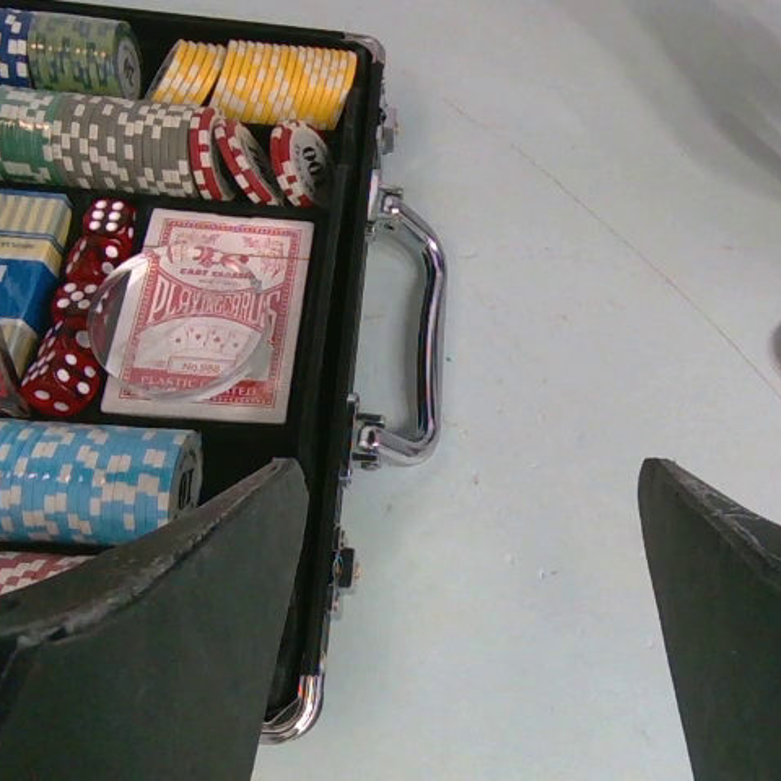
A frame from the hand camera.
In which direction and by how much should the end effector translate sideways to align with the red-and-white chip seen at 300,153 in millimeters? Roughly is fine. 69 mm left
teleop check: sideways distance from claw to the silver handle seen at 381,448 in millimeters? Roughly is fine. 33 mm left
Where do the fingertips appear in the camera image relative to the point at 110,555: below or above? above
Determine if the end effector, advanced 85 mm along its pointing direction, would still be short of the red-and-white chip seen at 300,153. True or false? true
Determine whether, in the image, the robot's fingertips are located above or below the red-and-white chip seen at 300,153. below
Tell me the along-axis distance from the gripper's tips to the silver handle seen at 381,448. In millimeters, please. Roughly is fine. about 71 mm
